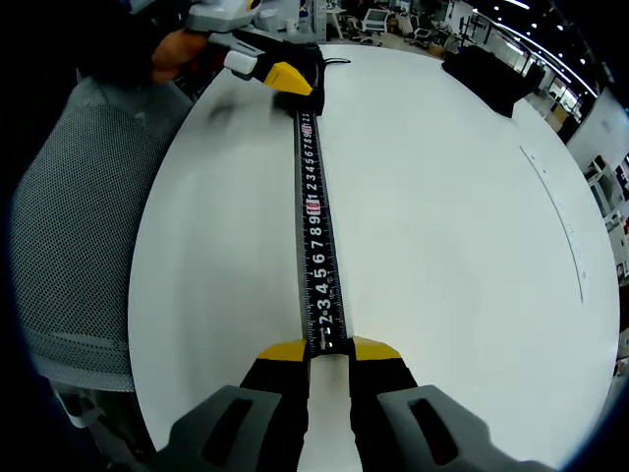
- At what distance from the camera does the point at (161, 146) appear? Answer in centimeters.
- About 21.8 centimeters.
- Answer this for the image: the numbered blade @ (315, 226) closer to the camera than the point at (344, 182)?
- Yes.
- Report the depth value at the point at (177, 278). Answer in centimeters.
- About 14.1 centimeters.
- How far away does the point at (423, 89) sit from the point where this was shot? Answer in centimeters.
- About 26.5 centimeters.
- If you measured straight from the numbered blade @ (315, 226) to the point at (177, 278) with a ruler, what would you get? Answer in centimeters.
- About 12.4 centimeters.
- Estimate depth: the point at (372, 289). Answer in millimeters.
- About 139 millimeters.
